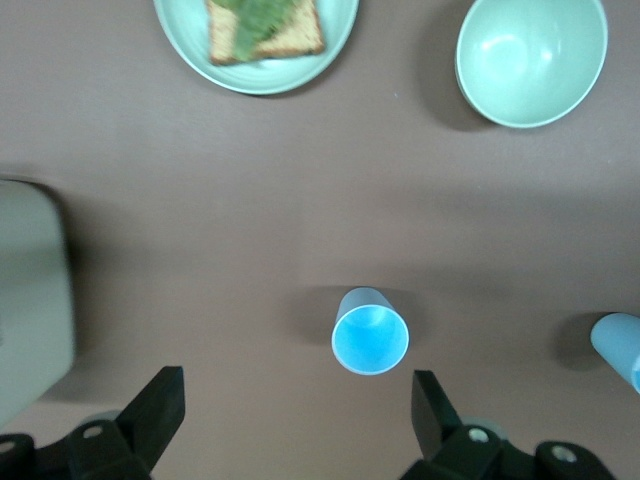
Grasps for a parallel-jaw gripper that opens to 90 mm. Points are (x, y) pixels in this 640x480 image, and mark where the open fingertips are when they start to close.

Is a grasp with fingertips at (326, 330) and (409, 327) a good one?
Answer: Yes

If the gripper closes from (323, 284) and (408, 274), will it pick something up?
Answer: No

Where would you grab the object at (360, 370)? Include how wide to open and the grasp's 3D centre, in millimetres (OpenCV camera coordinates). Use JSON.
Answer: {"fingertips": [[327, 335], [409, 320]], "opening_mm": 90, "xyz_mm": [48, 90, 417]}

